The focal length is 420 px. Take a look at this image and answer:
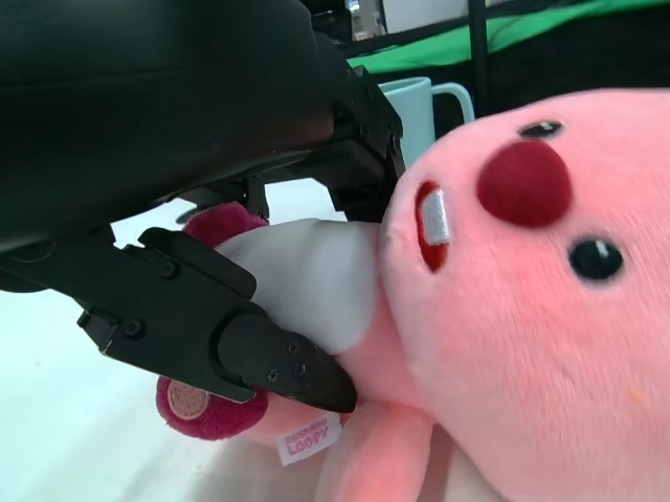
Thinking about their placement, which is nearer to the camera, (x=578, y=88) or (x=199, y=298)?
(x=199, y=298)

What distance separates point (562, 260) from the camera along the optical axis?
85 millimetres

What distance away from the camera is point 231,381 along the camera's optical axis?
96mm

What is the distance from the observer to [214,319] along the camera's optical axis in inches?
3.66

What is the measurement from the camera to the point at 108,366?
0.694 feet

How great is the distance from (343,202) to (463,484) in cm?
9.4

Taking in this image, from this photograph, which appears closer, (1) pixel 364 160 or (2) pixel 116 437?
(1) pixel 364 160

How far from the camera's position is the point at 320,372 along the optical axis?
11.0cm

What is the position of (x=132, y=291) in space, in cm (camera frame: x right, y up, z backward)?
(-4.1, -0.8, -8.1)

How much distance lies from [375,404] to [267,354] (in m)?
0.039

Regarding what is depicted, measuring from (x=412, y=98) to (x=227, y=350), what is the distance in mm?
214

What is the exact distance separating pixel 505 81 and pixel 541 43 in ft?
0.232

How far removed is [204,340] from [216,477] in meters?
0.080

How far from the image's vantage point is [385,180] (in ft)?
0.418

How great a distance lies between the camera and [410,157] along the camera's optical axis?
268 millimetres

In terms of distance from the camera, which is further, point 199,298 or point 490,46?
point 490,46

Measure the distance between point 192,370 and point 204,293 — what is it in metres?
0.017

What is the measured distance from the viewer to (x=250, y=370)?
9.6cm

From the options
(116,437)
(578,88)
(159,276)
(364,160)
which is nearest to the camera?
(159,276)

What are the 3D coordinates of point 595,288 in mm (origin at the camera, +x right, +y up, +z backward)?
(50, -7, -81)

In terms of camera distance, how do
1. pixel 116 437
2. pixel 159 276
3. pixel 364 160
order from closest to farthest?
1. pixel 159 276
2. pixel 364 160
3. pixel 116 437

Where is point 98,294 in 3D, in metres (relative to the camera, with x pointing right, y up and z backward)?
(-0.044, -0.008, -0.076)

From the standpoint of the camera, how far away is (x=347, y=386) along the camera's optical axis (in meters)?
0.118
